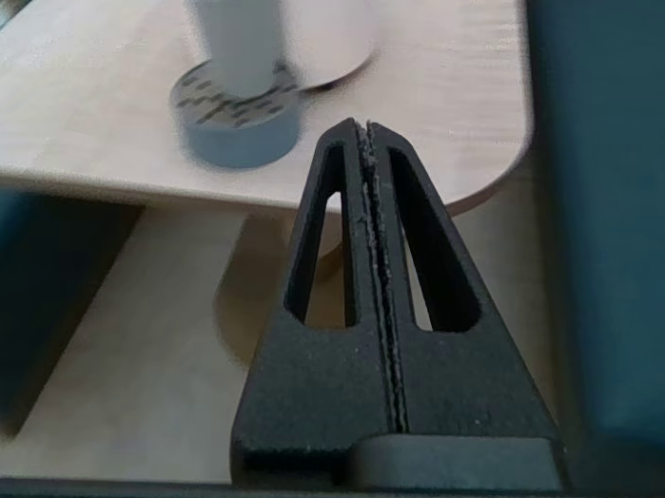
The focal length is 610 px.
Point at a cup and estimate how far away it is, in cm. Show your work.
Position in the image: (228, 30)
Edge pixels: (197, 29), (282, 21)
Size in the image = sqrt((282 - 197)**2 + (29 - 21)**2) = 85 px
Physical size ~ 7.4 cm
Depth = focal length * physical size / size in the image = 610 * 7.4 / 85 = 53.1 cm
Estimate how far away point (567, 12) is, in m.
1.309
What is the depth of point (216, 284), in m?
1.379
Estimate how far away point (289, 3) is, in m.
0.575
